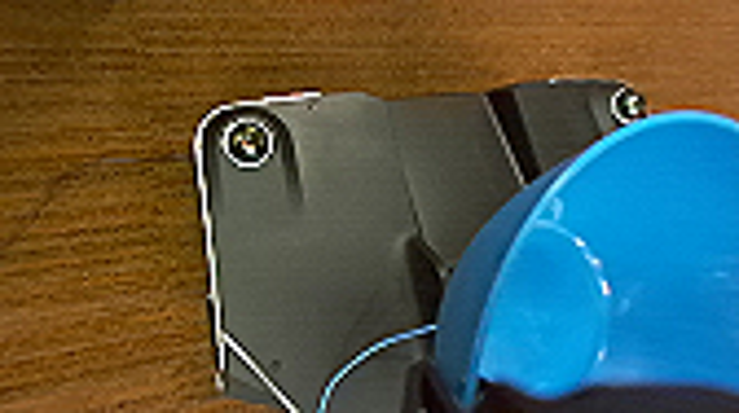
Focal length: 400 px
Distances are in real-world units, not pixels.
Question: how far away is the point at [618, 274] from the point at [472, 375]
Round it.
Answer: 10 centimetres.

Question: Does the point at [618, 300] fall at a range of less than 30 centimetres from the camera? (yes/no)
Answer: Yes.

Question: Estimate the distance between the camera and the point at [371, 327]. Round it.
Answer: 41 centimetres.

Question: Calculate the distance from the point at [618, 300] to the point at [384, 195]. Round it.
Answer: 30 centimetres.

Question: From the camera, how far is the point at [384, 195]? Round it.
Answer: 46 centimetres.

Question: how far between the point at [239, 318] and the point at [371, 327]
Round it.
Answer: 13 centimetres.

